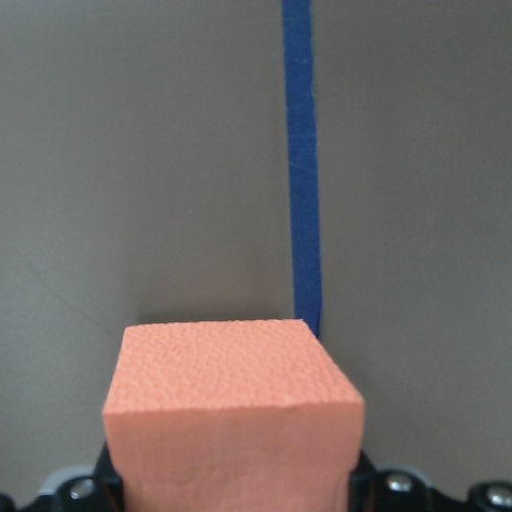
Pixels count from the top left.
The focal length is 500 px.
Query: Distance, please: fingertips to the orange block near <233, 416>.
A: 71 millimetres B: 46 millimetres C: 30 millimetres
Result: B: 46 millimetres
